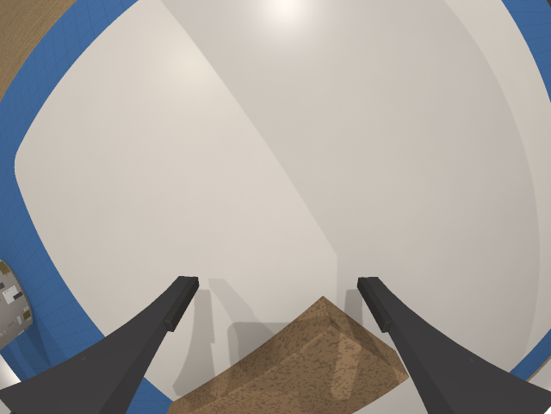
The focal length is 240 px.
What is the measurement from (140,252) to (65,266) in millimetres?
71

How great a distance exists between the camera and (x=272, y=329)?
0.110m

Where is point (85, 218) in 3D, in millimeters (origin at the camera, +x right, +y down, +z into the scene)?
(-104, 6, 102)

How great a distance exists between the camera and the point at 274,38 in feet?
0.274

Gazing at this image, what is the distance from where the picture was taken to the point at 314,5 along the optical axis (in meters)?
0.079

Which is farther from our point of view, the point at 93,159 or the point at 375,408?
the point at 375,408

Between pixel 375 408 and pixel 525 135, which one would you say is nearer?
pixel 525 135

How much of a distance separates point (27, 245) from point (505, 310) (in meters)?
0.367

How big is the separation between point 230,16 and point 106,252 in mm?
132

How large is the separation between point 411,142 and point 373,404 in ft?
0.588

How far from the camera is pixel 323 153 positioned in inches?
3.65

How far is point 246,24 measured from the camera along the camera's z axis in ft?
0.270

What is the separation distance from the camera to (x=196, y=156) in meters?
0.094

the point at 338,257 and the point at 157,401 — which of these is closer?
the point at 338,257

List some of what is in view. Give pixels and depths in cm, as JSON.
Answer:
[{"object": "box", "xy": [303, 371], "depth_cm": 8.7}]

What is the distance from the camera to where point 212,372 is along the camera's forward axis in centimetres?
11.9

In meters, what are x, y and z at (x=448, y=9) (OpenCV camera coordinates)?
(0.095, -0.107, 0.073)

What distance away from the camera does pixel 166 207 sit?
9.9 centimetres
